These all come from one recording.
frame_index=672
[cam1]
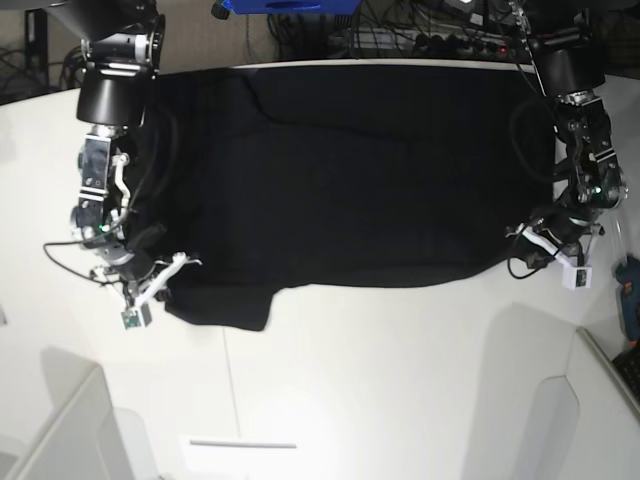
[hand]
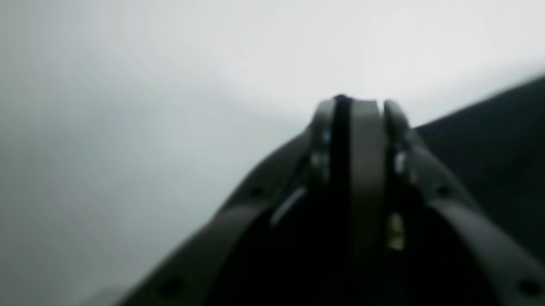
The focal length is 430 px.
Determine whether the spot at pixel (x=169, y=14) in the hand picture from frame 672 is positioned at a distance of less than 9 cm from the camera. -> no
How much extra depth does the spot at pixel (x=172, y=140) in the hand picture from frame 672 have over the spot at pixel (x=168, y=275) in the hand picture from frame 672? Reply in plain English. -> Something like 11.2 cm.
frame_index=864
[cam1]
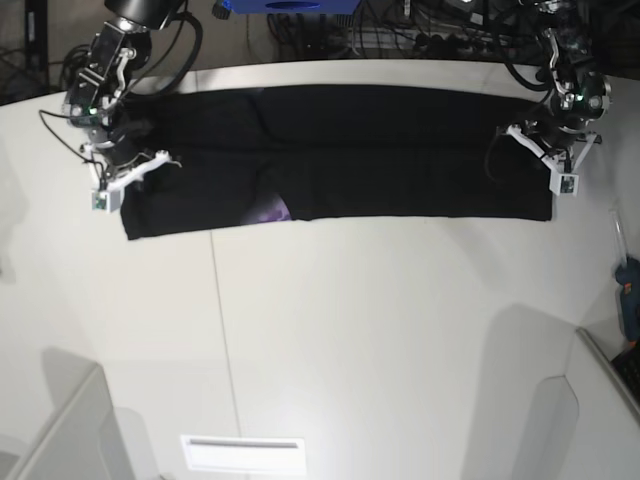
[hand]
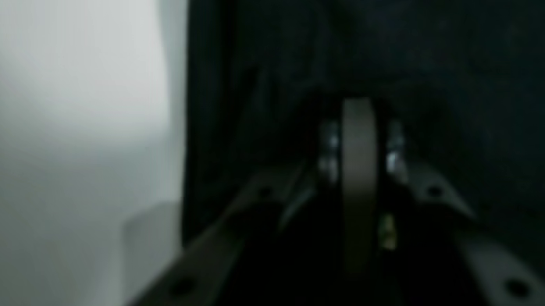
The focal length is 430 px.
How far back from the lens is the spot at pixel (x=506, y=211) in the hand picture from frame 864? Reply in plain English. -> Somewhere near 12.2 cm.
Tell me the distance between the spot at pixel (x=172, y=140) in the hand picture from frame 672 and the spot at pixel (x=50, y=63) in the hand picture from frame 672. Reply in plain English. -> I get 6.4 cm.
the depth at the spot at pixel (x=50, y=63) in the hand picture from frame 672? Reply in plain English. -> Somewhere near 19.8 cm.
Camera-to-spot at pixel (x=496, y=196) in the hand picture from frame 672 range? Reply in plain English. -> Depth: 14.6 cm.
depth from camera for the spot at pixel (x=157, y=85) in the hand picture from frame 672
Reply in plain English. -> Depth: 18.7 cm.
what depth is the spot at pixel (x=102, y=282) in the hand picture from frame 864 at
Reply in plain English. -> Around 14.0 cm.
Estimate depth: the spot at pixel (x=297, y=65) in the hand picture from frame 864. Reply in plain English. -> Depth: 12.6 cm.
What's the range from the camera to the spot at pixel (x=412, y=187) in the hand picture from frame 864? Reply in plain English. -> The depth is 8.7 cm.
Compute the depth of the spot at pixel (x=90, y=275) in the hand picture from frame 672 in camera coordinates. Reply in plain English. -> 17.8 cm or so.
